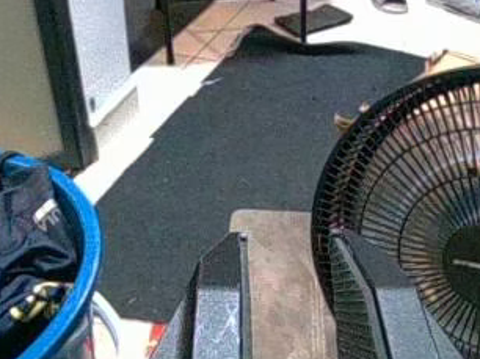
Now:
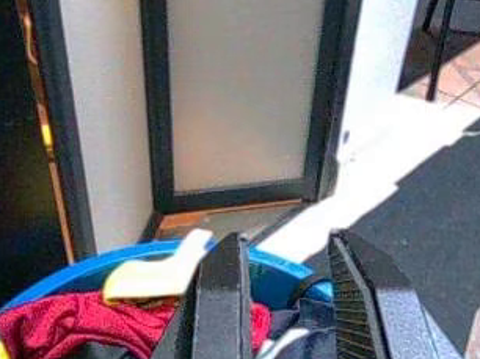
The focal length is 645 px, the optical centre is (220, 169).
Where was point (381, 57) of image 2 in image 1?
[102, 28]
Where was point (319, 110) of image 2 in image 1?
[58, 84]
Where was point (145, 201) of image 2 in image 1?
out of view
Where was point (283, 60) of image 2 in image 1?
[9, 44]
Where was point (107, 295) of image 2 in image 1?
out of view
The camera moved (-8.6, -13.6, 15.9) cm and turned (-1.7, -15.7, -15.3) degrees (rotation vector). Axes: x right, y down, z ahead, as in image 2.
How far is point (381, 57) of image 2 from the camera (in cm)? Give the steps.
Match in image 1: (102, 28)
Lens distortion: small
Corrected for the turn = (102, 28) rotated by (1.7, 15.7, 15.3) degrees = (322, 6)
Disparity in x = 322 - 381 = -59 px
Pixels from centre = 322 - 220 = 102 px
Depth = (focal length · move right - pixels from centre · move ahead) / disparity = (645 · (-8.6) - 102 · 15.9) / (-59) = (-5547 - 1621.8) / (-59) = -7168.8 / (-59) = 121.5 cm
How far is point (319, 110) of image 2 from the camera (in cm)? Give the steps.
Match in image 1: (58, 84)
Lens distortion: small
Corrected for the turn = (58, 84) rotated by (1.7, 15.7, 15.3) degrees = (266, 51)
Disparity in y = 51 - 110 = -59 px
Pixels from centre = 51 - 169 = -118 px
Depth = (focal length · move down - pixels from centre · move ahead) / disparity = (645 · (-13.6) - (-118) · 15.9) / (-59) = (-8772 - (-1876.2)) / (-59) = -6895.8 / (-59) = 116.9 cm
